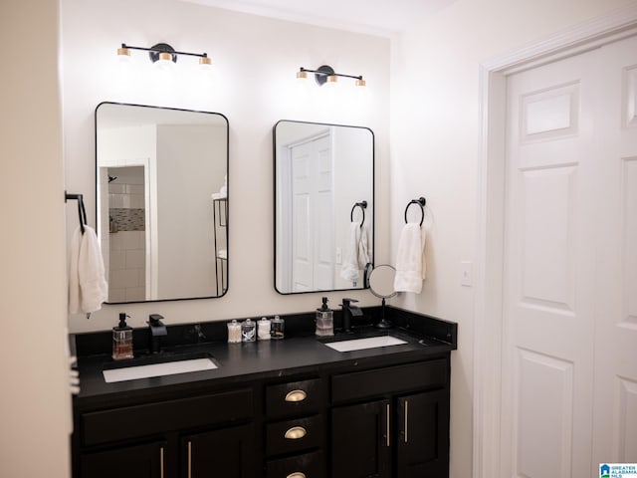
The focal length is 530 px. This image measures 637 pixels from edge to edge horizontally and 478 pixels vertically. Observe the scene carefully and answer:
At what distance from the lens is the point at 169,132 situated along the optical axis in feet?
8.21

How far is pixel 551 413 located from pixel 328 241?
1.35 meters

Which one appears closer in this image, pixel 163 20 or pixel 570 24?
pixel 570 24

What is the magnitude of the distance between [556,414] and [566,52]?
58.5 inches

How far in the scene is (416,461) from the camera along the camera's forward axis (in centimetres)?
253

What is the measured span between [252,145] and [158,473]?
61.7 inches

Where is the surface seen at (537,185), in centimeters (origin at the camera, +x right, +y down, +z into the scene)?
(95, -23, 227)

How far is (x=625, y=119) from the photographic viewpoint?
192cm

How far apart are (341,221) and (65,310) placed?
5.65 feet

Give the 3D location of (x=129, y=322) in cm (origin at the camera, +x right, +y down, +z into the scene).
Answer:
(-88, 39, 247)

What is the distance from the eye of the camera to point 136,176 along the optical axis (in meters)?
2.44

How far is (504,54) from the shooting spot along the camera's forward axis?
7.54 ft

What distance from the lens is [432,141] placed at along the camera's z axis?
8.97 ft

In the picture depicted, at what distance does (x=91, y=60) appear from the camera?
2361 millimetres

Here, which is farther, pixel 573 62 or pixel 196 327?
pixel 196 327

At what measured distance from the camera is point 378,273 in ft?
9.67

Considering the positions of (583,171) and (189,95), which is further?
(189,95)

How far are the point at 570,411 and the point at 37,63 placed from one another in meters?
2.25

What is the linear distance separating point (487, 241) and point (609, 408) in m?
0.82

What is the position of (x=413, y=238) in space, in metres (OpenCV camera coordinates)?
(0.50, 0.00, 2.77)

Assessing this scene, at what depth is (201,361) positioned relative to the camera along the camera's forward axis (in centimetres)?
241
